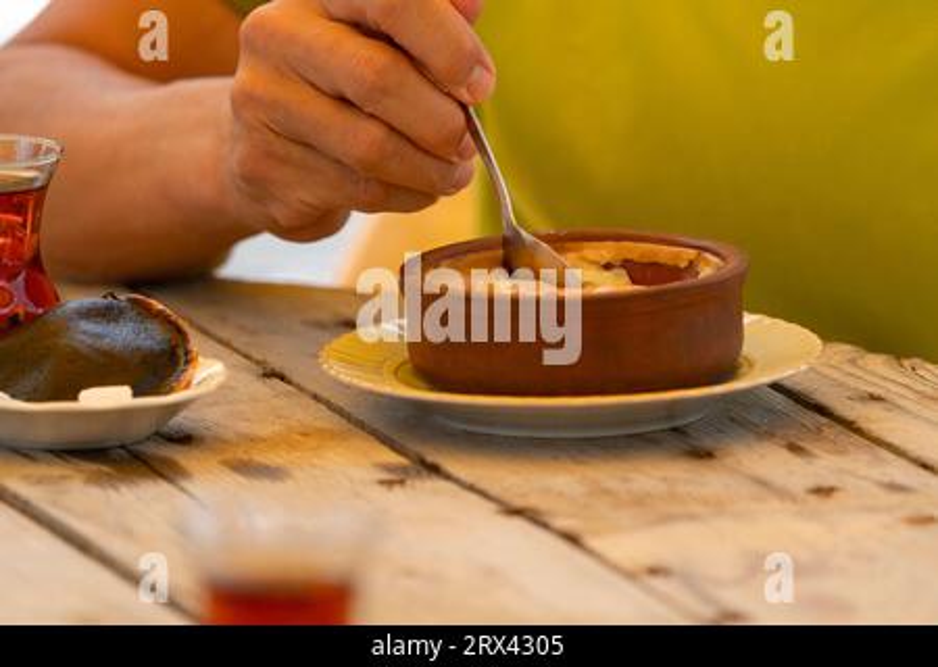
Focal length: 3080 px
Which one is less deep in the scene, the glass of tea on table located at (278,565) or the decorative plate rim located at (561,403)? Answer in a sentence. From the camera's viewpoint, the closer of the glass of tea on table located at (278,565) and the decorative plate rim located at (561,403) is the glass of tea on table.
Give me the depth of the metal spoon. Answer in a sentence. In this image, the depth of the metal spoon is roughly 115.2 centimetres.
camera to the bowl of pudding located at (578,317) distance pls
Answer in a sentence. Judging by eye, the bowl of pudding located at (578,317) is 107.3 centimetres from the camera.
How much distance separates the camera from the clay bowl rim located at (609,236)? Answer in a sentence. The estimated depth of the clay bowl rim located at (609,236) from the camera is 117.1 centimetres.
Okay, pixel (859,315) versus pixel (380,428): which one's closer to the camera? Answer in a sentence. Of pixel (859,315) and pixel (380,428), the camera is closer to pixel (380,428).
